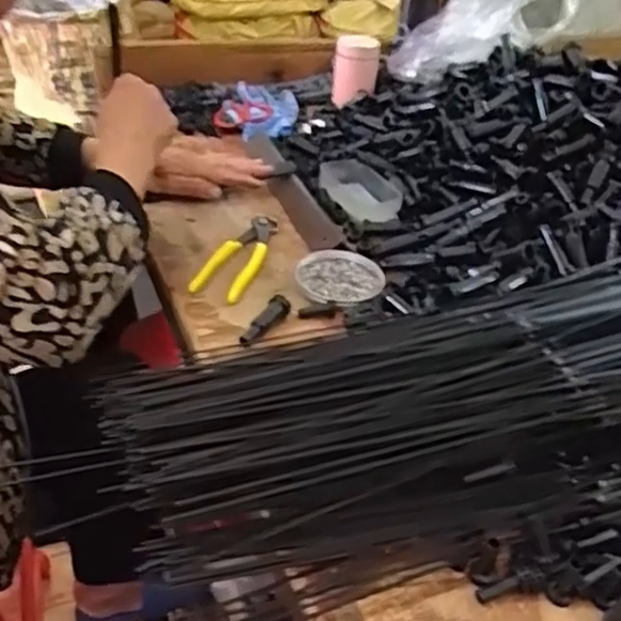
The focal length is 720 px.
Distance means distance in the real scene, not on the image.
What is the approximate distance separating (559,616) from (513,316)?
23.8 cm

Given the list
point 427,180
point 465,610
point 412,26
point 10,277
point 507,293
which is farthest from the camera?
point 412,26

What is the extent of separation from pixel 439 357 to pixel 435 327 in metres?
0.028

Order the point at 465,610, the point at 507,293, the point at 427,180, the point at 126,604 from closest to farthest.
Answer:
the point at 465,610 → the point at 507,293 → the point at 427,180 → the point at 126,604

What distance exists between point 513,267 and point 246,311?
28.3 cm

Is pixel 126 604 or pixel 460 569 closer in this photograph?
pixel 460 569

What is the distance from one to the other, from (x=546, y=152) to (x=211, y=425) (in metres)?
0.491

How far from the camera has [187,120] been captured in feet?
3.495

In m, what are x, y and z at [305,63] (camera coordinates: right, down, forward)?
(-0.005, -0.398, 1.184)

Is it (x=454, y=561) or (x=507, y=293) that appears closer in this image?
(x=454, y=561)

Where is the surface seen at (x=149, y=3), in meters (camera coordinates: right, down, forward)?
(-0.461, -0.885, 2.146)

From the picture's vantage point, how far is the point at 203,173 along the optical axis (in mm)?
874

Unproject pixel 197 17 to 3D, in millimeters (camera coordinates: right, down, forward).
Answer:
(-314, -823, 2083)

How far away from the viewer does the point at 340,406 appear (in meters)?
0.681

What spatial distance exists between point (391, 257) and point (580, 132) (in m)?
0.272

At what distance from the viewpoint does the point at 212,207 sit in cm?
88.6

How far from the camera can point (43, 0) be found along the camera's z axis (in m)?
1.890

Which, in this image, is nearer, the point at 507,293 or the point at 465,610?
the point at 465,610

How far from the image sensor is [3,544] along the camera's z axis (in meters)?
0.770

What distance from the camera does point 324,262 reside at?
0.779 m

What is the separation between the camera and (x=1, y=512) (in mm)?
744

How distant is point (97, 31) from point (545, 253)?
1.370 metres

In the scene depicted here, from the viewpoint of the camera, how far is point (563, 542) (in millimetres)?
475
